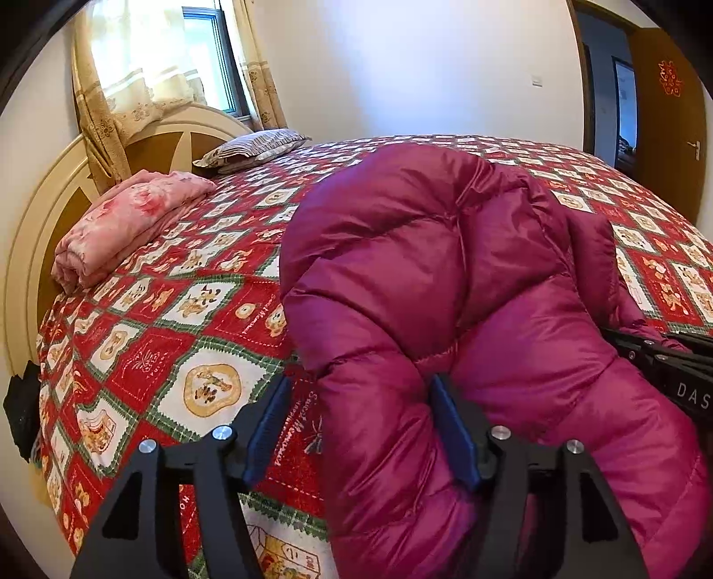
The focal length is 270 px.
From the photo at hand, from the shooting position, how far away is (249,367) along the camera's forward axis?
185mm

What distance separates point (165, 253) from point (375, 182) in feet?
1.562

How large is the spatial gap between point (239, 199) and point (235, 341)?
0.529m

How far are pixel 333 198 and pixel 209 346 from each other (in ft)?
0.519

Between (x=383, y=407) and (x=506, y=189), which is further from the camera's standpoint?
(x=506, y=189)

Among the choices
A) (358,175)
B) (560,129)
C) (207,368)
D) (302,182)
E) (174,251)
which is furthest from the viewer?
(560,129)

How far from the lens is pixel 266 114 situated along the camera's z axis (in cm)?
140.2

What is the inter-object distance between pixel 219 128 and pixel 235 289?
1.460 m

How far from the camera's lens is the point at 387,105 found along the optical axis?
5.492 ft

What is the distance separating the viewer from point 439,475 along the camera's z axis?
0.078m

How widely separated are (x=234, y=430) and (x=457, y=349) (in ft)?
0.354

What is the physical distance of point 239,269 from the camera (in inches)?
11.94

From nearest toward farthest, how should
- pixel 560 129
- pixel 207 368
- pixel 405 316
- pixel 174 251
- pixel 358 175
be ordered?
pixel 405 316 → pixel 358 175 → pixel 207 368 → pixel 174 251 → pixel 560 129

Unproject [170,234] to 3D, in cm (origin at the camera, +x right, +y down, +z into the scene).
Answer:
(-46.2, -17.8, 53.9)

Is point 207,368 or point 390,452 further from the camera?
point 207,368

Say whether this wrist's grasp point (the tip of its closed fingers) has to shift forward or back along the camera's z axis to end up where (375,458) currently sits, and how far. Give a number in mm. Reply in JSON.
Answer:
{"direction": "back", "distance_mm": 48}

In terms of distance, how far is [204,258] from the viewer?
352 mm

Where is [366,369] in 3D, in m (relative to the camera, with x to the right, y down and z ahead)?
(0.003, 0.024, 0.105)

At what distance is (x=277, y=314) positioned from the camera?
0.230m

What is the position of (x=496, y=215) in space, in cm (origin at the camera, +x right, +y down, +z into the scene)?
(7.4, -5.0, 12.9)

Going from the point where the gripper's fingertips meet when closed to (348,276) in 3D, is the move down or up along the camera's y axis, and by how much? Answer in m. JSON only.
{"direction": "up", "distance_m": 0.049}

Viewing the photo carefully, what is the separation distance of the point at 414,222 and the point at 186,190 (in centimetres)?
83.2

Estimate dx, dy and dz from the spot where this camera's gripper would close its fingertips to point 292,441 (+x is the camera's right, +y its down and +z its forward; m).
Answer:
(-0.038, 0.042, 0.011)

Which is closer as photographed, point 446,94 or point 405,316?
point 405,316

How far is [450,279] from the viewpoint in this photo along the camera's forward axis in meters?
0.127

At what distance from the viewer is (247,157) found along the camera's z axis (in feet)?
3.368

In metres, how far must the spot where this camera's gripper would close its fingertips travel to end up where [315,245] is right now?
0.072
